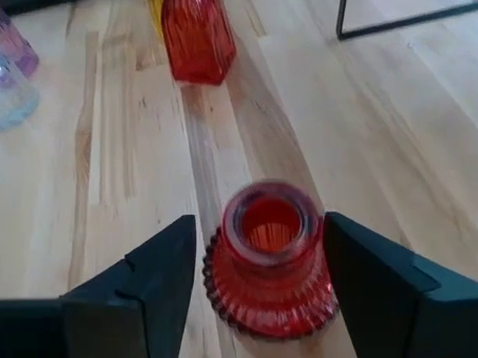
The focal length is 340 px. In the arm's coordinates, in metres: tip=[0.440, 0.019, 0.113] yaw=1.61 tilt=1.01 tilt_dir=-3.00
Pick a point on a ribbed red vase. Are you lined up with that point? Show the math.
Ribbed red vase: at (272, 263)
Spot straight below the gripper: (262, 227)
Offset right in the picture ≈ 0.002 m
Offset up in the picture ≈ -0.013 m
Picture right, in the arm's axes = (cos(yaw), sin(yaw)) = (cos(1.61), sin(1.61)) = (-0.039, 0.999)
Picture up, in the arm's axes = (-sin(yaw), cos(yaw)) = (-0.999, -0.039)
Move = offset right × picture right + offset up × picture up = 0.002 × (-0.039, 0.999) + (-0.013) × (-0.999, -0.039) = (0.013, 0.003) m
Goal = tip + move = (0.440, 0.019) + (0.013, 0.003) = (0.453, 0.022) m
Distance to move = √(0.013² + 0.003²) = 0.013 m
Lined up (within 0.02 m)? 0.013 < 0.02, so yes
